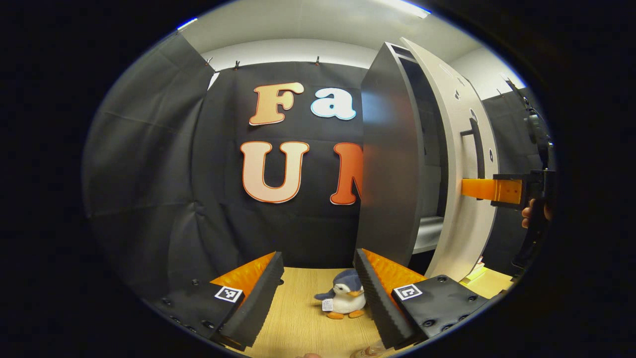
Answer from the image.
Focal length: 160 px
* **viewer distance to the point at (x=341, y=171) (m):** 0.693
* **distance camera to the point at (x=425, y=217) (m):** 0.543
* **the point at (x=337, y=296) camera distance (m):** 0.347
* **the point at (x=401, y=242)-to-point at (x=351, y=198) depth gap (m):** 0.406
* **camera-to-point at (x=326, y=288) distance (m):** 0.531
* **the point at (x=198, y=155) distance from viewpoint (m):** 0.651
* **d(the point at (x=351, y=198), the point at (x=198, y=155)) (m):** 0.802
